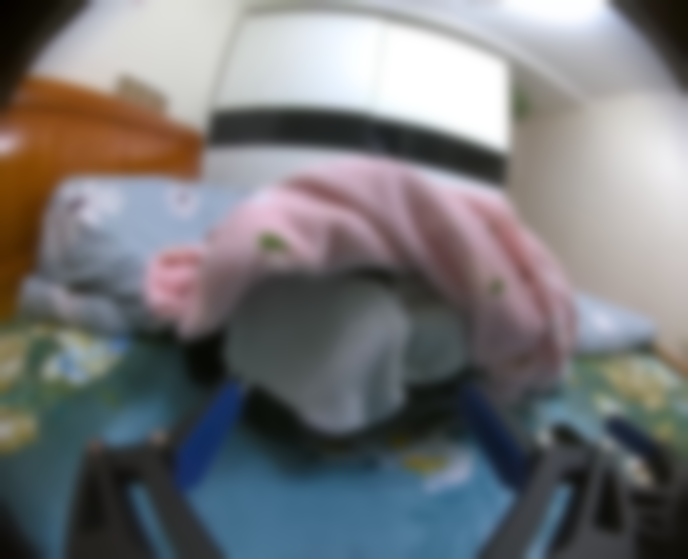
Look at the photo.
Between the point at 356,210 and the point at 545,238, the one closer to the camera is the point at 356,210.
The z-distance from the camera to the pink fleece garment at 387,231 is 17.6 cm.
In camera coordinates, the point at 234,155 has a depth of 136.6 cm.
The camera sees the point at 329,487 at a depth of 18.0 cm.
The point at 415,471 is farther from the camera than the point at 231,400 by 10.5 cm.
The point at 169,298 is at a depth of 20.2 cm.
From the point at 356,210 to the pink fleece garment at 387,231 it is 2.7 cm.
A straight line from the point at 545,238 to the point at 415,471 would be 308.4 cm long.
